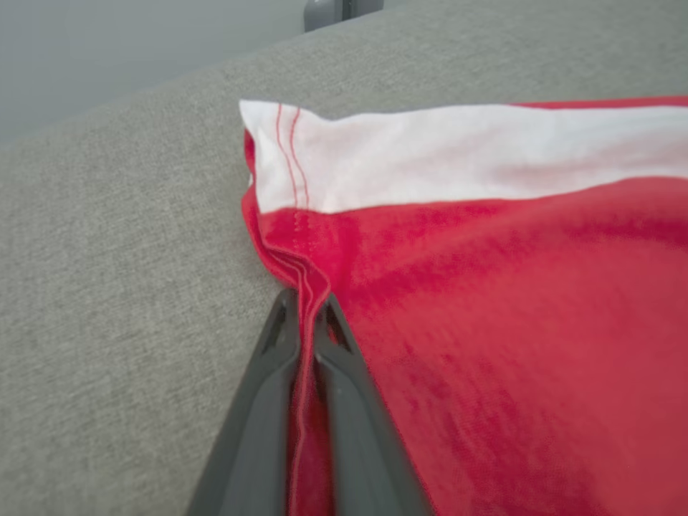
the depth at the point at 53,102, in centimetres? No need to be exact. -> 34 cm
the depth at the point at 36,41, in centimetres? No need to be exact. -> 30 cm
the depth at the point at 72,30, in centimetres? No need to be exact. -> 31 cm
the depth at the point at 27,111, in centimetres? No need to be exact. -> 33 cm
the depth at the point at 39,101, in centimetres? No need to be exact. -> 33 cm
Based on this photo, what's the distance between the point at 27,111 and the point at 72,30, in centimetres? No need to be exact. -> 10 cm
